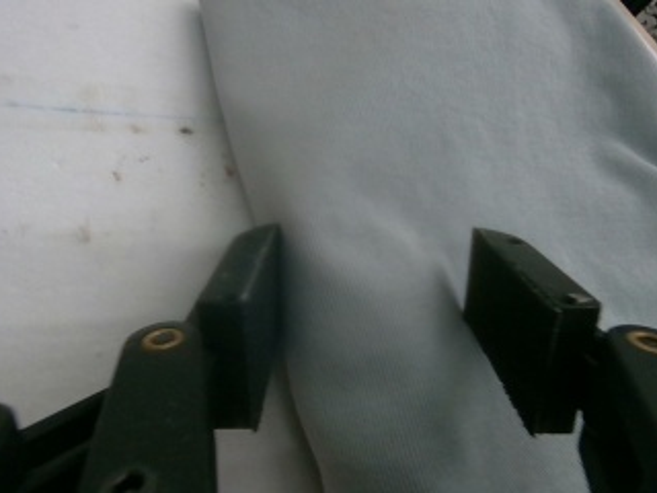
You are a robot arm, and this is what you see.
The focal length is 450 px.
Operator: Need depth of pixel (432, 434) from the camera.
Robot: About 2.9in from the camera.
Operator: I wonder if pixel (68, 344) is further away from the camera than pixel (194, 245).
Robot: no
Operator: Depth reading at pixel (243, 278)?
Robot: Approximately 2.8in.
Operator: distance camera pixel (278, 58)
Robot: The depth is 4.2in.
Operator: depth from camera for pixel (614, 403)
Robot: It's 2.4in away.
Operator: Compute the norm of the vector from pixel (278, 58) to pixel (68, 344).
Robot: Close to 3.0in.
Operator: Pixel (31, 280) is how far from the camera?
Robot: Looks like 3.5in.
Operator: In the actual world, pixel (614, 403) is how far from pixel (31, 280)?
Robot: Estimated: 4.1in.
